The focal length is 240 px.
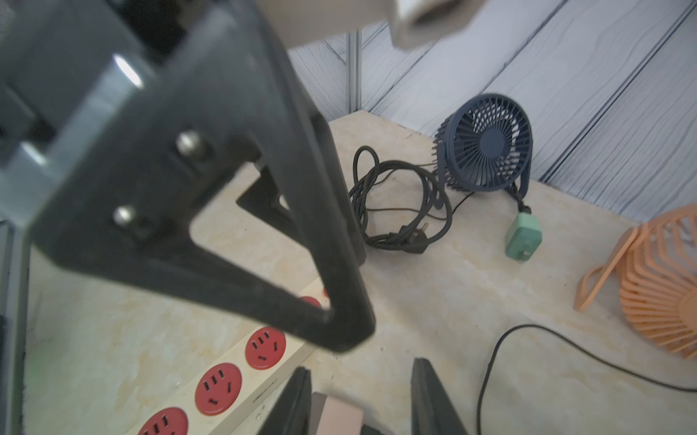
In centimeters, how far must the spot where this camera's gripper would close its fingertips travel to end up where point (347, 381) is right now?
15.3

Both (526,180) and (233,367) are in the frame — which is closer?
(233,367)

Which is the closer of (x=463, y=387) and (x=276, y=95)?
(x=276, y=95)

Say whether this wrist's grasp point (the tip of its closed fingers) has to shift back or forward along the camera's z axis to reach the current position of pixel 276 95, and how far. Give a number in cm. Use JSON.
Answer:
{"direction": "back", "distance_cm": 5.2}

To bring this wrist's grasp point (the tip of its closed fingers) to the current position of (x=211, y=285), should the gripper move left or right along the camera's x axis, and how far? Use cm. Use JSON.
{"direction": "left", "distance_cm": 3.8}

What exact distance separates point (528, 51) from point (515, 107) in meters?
0.12

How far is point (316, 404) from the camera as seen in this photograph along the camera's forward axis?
0.696ft

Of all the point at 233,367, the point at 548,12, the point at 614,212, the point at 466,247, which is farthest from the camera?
the point at 614,212

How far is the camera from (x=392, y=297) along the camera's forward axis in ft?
0.92

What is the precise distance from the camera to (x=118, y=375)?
233 mm

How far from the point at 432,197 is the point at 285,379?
0.826ft

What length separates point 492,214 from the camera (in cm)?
37.1

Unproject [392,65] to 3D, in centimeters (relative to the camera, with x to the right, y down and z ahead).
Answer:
(10.7, -35.1, 55.2)

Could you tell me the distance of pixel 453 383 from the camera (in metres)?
0.22

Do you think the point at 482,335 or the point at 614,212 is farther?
the point at 614,212

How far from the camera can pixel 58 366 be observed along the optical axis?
23.9 centimetres

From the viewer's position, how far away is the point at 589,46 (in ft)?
1.10

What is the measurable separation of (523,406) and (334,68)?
0.66 meters

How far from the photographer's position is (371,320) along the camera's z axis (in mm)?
69

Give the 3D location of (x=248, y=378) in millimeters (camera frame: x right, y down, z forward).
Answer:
(-81, 115, 205)

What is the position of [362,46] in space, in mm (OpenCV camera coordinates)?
(40, -416, 585)

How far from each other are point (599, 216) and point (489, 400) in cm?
33.8

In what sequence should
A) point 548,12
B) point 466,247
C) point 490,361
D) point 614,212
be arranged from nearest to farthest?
point 490,361, point 466,247, point 548,12, point 614,212

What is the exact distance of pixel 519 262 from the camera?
0.31 metres

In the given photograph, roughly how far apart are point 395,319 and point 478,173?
0.23 metres

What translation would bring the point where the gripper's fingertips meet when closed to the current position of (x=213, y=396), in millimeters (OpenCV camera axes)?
(-111, 72, 101)

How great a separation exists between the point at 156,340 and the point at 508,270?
407 mm
